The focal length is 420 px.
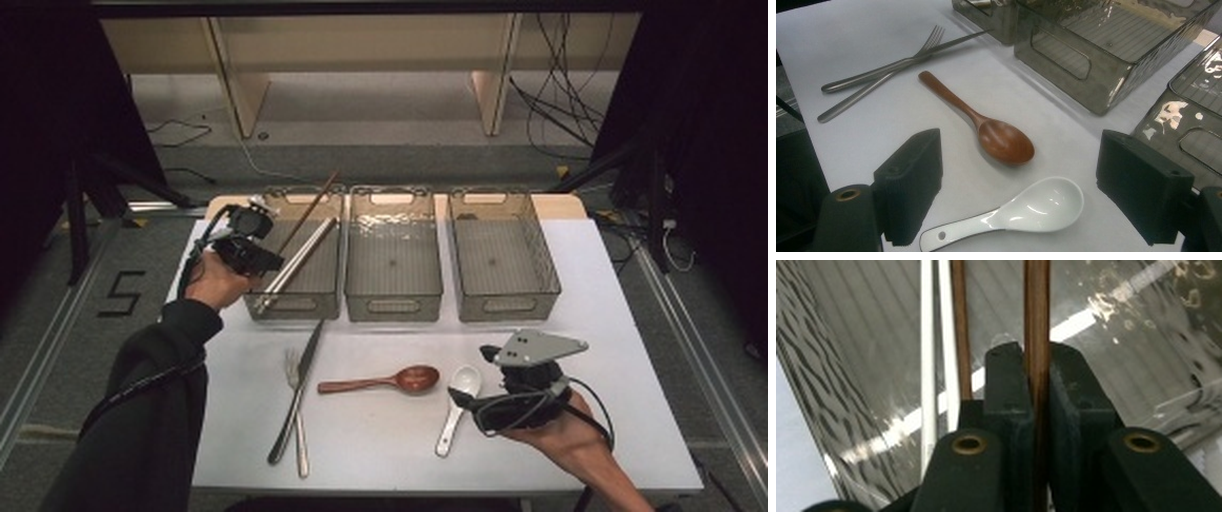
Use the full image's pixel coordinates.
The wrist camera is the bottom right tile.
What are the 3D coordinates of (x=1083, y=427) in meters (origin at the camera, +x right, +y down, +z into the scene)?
(0.015, 0.007, 0.075)

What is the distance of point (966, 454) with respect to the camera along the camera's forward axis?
70 mm

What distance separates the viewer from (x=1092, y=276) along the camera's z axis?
0.219 metres

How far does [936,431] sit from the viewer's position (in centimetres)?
20.4

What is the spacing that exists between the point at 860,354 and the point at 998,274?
84 mm

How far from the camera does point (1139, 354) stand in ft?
0.696

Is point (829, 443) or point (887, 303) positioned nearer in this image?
point (829, 443)

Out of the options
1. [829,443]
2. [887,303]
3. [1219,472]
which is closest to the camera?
[829,443]

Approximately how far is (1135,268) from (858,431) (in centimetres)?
16.0

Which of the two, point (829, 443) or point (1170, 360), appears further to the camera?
point (1170, 360)

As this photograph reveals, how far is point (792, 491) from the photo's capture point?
208 mm

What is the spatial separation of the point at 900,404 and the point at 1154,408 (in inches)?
4.93

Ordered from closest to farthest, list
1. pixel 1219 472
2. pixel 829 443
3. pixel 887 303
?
pixel 829 443
pixel 1219 472
pixel 887 303

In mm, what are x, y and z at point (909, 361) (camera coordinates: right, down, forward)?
(-46, -13, 215)

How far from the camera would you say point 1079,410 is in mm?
76

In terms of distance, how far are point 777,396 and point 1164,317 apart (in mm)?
204

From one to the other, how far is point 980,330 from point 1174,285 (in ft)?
0.340

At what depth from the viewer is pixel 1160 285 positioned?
8.52 inches

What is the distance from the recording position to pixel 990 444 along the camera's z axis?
0.236ft

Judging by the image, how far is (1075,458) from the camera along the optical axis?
0.077 metres

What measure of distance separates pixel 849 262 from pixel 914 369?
0.239 feet

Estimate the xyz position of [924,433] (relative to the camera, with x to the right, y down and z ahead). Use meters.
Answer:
(-0.035, 0.022, 0.202)
